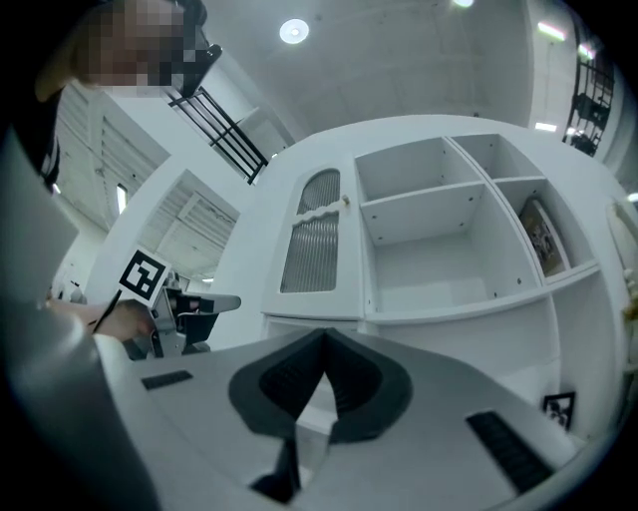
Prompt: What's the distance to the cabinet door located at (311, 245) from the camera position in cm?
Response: The camera is 44.7 cm from the cabinet door located at (311, 245).

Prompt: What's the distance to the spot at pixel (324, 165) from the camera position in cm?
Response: The camera is 65.2 cm from the spot at pixel (324, 165).

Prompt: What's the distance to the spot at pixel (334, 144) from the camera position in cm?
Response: The camera is 143.1 cm from the spot at pixel (334, 144).

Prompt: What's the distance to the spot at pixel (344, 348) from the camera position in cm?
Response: The camera is 8.3 cm from the spot at pixel (344, 348).

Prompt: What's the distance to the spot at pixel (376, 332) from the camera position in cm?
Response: The camera is 41.2 cm from the spot at pixel (376, 332).

